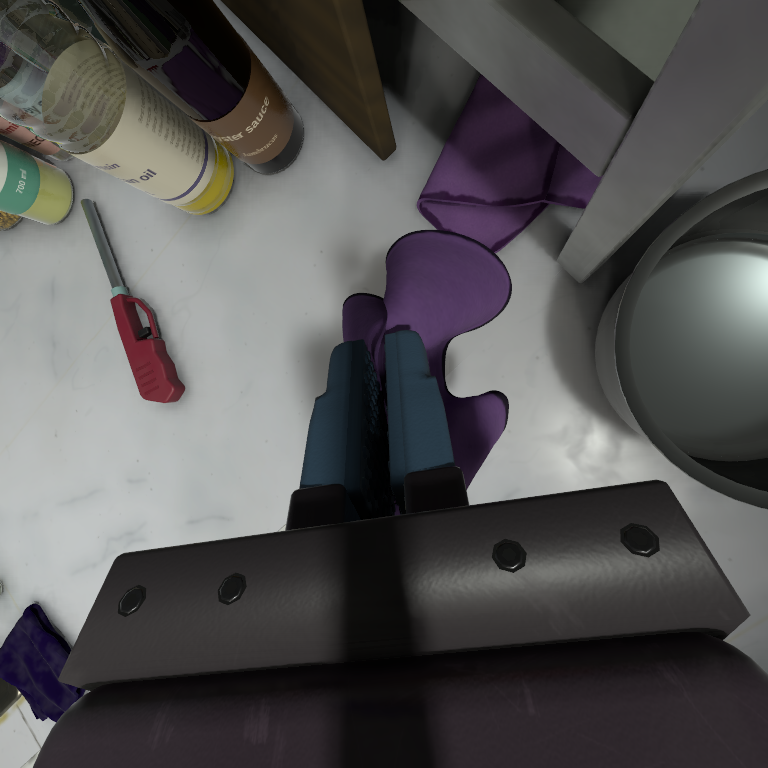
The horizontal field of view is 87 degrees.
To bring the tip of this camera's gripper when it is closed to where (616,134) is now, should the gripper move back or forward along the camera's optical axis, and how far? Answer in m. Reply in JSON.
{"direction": "forward", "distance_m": 0.029}

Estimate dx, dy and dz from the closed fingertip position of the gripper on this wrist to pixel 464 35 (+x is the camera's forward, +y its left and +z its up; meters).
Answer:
(0.061, -0.037, 0.165)

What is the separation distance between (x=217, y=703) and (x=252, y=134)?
38.8 centimetres

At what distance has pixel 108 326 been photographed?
0.46 meters

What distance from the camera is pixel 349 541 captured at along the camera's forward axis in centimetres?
6.5

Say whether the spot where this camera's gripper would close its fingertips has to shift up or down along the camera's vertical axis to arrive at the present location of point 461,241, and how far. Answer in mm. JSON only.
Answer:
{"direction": "up", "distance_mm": 66}

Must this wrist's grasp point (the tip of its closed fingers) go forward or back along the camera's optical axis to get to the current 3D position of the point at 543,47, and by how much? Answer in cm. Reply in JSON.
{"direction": "forward", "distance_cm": 2.5}

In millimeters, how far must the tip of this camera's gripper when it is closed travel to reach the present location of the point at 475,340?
239

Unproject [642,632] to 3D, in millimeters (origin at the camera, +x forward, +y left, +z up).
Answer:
(50, -32, -31)

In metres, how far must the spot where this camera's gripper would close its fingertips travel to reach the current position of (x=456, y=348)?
0.24

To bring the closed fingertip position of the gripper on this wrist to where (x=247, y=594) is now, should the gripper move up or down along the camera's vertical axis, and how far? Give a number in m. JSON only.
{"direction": "down", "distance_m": 0.033}

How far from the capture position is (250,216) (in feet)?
1.34

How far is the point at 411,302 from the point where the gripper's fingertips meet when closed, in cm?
3.0

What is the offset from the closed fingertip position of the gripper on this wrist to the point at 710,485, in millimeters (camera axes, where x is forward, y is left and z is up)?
(92, -179, -57)

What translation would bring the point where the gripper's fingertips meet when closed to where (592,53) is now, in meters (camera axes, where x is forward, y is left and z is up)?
(0.020, -0.077, 0.123)

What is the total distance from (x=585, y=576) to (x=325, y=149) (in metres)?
0.42

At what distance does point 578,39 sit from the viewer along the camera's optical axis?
0.501 feet

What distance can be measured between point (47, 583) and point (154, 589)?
0.61 m

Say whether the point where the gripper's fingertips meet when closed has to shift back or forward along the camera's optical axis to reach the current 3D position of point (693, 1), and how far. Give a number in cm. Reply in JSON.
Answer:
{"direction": "forward", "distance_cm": 3.5}

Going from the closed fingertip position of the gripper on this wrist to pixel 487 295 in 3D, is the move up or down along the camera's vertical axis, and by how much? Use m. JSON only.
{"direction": "up", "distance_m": 0.039}
